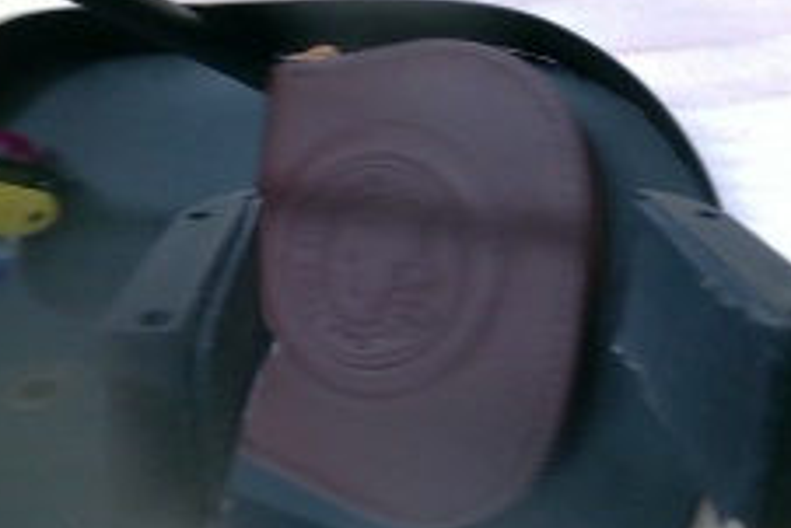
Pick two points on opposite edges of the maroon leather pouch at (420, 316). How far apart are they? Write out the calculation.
Physical size ≈ 10.6 cm
Endpoints: (405, 525), (441, 40)
Size in pixels = √((441 - 405)² + (525 - 40)²) = 486 px
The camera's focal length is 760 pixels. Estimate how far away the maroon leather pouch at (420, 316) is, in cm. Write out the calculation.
Depth = focal length · physical size / size in pixels = 760 · 10.6 / 486 = 16.6 cm
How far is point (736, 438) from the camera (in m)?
0.077
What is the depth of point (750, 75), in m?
0.174
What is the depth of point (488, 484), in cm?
15.7
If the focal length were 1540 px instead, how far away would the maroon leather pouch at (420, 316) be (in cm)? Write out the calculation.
Depth = focal length · physical size / size in pixels = 1540 · 10.6 / 486 = 33.6 cm
